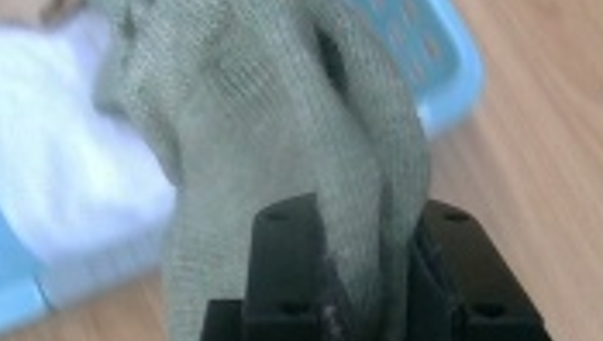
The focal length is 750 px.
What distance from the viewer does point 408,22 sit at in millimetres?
255

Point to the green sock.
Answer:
(280,125)

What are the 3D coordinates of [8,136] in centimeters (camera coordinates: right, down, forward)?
(-10.4, -1.2, 26.4)

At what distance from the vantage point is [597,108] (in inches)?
12.88

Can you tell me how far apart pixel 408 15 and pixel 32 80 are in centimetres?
13.6

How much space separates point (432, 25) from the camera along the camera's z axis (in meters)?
0.242

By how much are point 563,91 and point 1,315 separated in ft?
0.804

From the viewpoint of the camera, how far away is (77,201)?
263 mm

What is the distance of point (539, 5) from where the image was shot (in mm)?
340

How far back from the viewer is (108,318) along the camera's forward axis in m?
0.272

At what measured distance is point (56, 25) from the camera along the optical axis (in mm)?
285

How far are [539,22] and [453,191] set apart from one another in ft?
0.296

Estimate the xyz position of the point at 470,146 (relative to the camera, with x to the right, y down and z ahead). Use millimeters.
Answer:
(70, -10, 314)

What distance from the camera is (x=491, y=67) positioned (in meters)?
0.327
